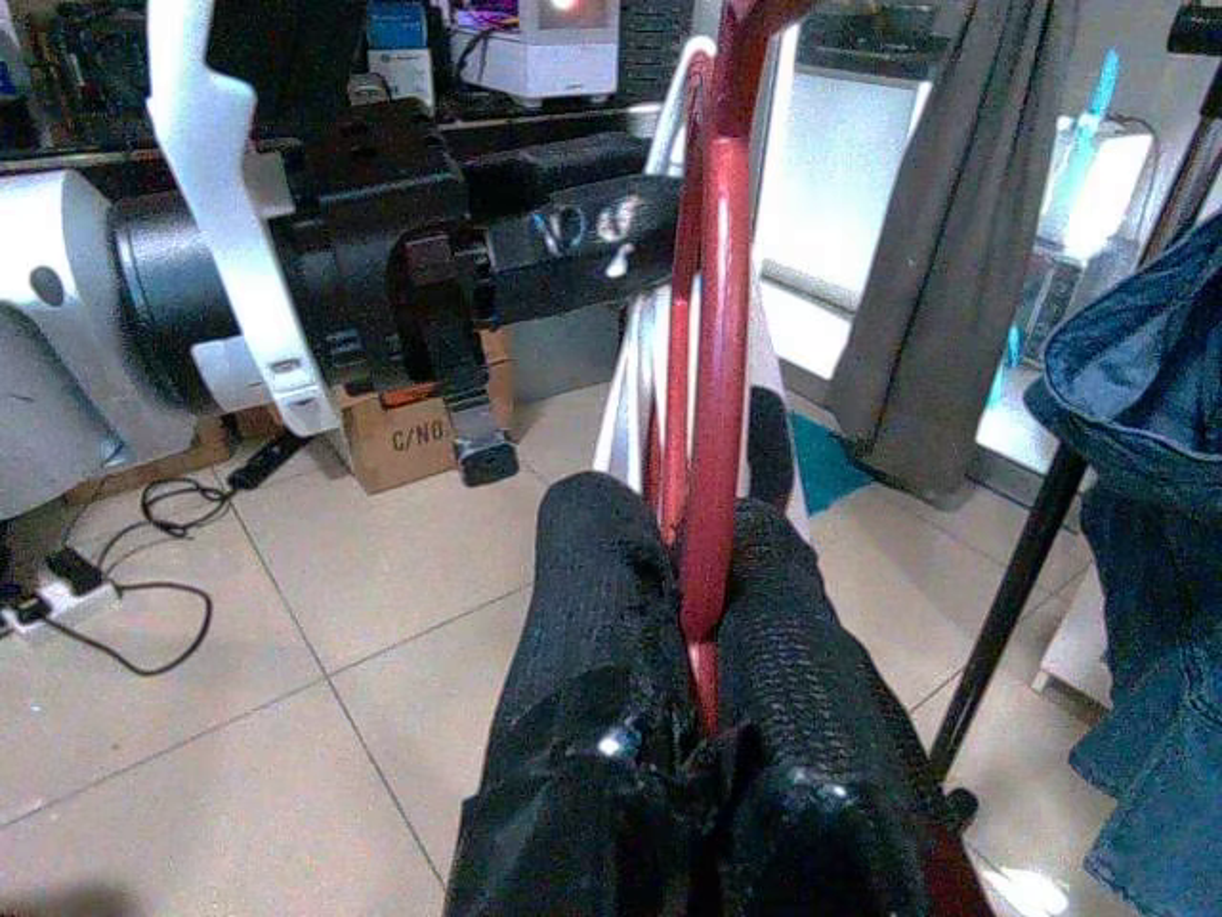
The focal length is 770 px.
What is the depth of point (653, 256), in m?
0.160
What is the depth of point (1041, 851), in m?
0.936
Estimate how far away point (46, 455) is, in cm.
14.9
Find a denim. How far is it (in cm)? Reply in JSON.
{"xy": [1131, 386], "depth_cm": 50.3}
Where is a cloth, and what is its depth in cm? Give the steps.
Pixel: (944, 287)
Edges: (888, 215), (1028, 255)
Span in pixels = √((1028 − 888)² + (255 − 215)²) = 146 px
Physical span ≈ 21.7 cm
Depth = focal length × physical span ÷ span in pixels = 770 × 21.7 ÷ 146 = 114.4 cm
